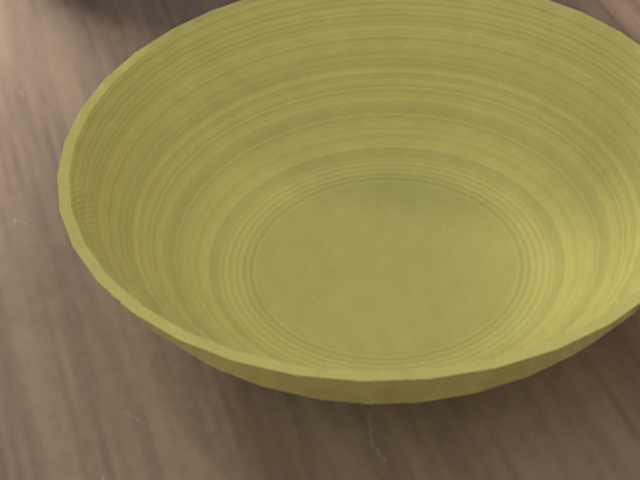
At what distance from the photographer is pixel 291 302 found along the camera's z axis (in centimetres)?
40.7

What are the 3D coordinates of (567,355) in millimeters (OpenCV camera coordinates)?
(58, 27, 345)

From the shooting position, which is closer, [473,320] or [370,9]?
[473,320]

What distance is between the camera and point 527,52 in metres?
0.444

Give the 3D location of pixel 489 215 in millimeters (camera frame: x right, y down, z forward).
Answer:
(50, -7, 431)

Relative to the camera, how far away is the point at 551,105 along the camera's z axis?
438 mm

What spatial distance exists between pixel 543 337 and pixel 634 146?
0.067m

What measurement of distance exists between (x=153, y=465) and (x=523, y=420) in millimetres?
95

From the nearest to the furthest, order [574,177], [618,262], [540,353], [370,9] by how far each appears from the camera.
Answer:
[540,353]
[618,262]
[574,177]
[370,9]

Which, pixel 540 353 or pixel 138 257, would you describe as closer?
pixel 540 353

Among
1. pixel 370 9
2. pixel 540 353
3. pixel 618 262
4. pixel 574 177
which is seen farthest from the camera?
pixel 370 9

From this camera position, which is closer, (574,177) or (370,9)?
(574,177)

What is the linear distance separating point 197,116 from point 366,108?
0.054 m

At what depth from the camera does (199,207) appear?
42.8 centimetres

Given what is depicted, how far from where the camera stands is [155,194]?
0.420 metres

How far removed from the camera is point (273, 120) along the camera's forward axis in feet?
1.479

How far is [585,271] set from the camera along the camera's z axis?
0.401m

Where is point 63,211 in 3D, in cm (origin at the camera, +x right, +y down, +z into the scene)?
(-6.5, -0.7, 37.6)

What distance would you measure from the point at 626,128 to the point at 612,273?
0.165 ft

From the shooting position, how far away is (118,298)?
350mm

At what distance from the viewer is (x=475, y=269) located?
1.358 feet

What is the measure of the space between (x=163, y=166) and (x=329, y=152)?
0.055 metres

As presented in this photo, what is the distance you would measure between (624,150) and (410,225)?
0.065 m
